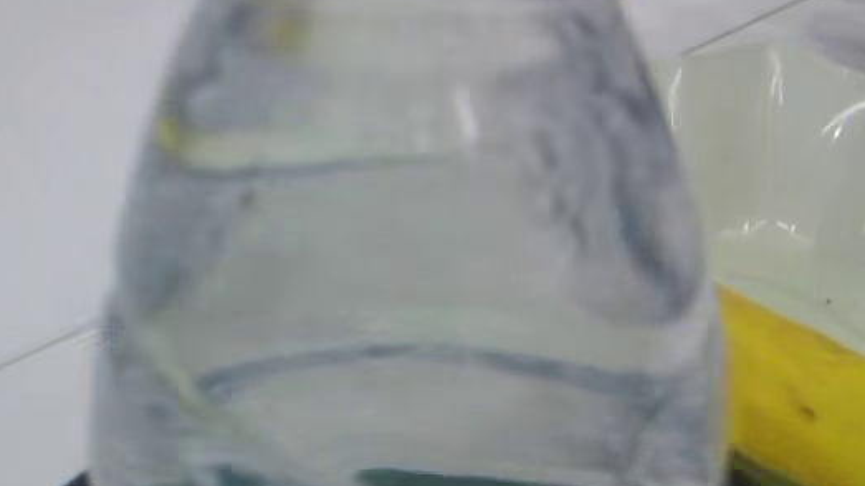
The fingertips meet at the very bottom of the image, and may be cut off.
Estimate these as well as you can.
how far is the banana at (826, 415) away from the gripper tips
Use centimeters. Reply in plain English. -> Right now, the banana at (826, 415) is 11.6 centimeters from the gripper tips.
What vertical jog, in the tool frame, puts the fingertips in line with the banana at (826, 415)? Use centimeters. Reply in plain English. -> The TCP, moving up or down in the end effector's frame to center on the banana at (826, 415), needs to go 2.7 centimeters down.
